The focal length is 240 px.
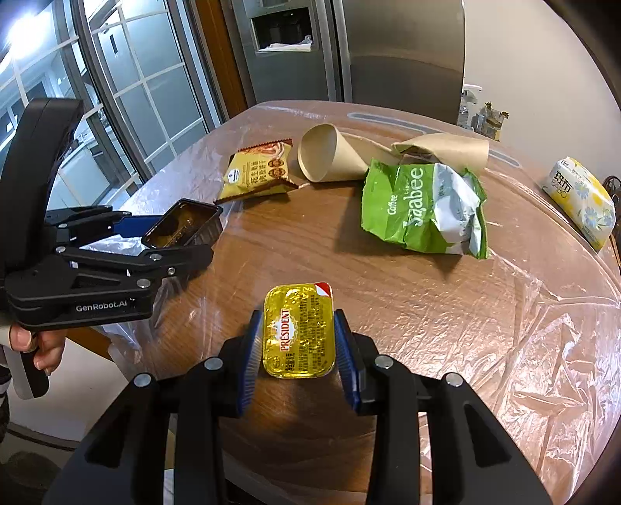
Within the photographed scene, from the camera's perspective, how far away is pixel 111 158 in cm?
56.3

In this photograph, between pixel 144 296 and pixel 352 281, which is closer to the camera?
pixel 144 296

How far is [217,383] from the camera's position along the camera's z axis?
2.73 inches

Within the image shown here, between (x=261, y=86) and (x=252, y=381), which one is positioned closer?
(x=252, y=381)

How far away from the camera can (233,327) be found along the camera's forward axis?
0.140 meters

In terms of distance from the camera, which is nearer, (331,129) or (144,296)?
(144,296)

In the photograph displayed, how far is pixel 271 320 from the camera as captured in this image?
117mm

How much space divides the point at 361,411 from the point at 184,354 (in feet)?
0.381

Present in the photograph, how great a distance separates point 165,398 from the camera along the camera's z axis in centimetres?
6.2

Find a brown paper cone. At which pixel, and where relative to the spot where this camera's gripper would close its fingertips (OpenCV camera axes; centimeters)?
[330,155], offset (2.4, -12.3, 5.1)

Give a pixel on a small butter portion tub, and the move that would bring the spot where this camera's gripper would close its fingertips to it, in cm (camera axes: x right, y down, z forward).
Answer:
(298, 334), offset (-0.2, -0.2, -1.8)

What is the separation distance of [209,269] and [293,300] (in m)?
0.082

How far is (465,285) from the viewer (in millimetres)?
130

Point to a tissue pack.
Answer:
(582, 198)

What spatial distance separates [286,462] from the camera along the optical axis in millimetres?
90

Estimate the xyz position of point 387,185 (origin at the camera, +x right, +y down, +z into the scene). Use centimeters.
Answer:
(7.1, -6.3, 17.8)

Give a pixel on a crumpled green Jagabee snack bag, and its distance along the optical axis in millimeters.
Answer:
(423, 210), 147 millimeters

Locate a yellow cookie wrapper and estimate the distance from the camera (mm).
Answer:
[258, 171], 189 mm

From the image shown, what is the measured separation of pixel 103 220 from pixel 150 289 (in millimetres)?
99

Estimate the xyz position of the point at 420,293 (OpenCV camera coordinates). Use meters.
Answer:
(0.076, 0.019, 0.135)

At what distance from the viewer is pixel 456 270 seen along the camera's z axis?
13.8cm

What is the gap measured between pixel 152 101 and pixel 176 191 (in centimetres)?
78.1
